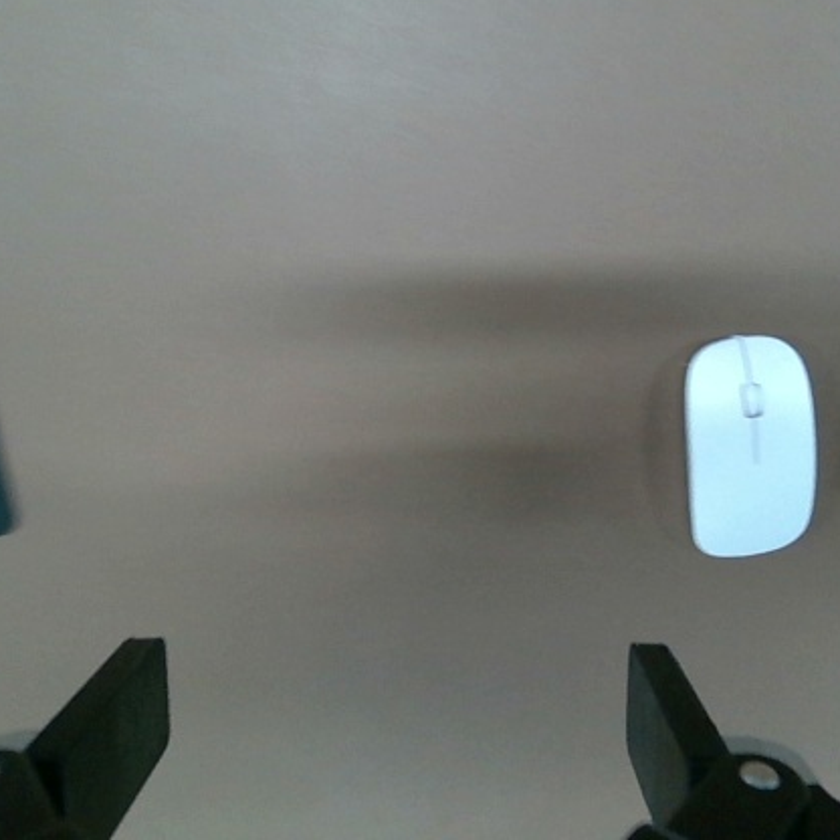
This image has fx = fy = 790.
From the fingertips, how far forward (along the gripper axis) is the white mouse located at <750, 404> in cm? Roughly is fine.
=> 20 centimetres
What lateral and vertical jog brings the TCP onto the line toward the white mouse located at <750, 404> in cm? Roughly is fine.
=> right: 15 centimetres; up: 3 centimetres
